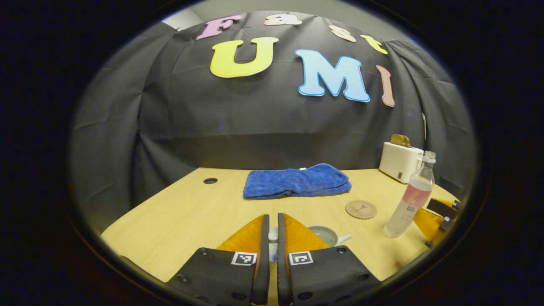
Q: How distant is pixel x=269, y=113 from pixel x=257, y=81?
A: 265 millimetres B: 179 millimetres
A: B: 179 millimetres
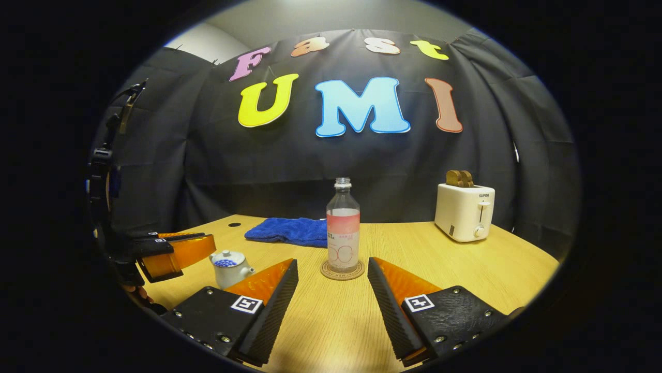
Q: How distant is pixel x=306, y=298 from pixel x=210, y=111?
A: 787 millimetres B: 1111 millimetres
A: B: 1111 millimetres
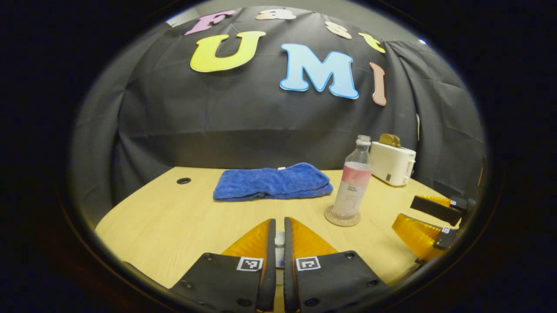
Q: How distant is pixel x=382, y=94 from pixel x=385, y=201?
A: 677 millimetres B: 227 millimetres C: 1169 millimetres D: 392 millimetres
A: A: 677 millimetres
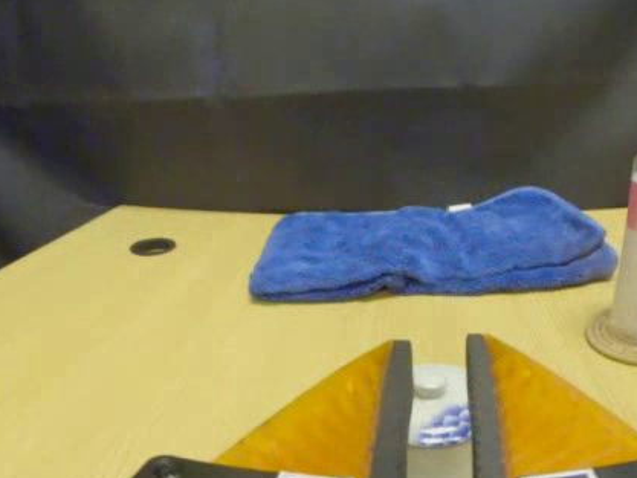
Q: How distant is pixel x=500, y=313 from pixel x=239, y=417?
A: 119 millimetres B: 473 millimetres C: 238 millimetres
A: C: 238 millimetres
